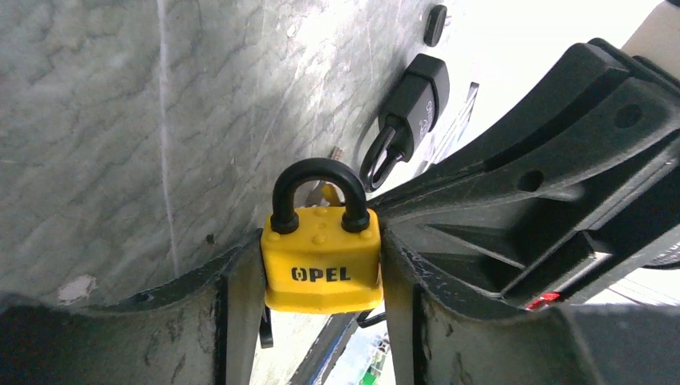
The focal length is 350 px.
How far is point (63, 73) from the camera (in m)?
0.065
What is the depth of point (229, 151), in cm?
11.4
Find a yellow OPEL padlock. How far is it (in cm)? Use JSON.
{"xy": [319, 242], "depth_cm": 12.3}
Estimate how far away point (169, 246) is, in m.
0.106
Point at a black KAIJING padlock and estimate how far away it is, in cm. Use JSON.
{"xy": [411, 110], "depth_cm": 20.3}
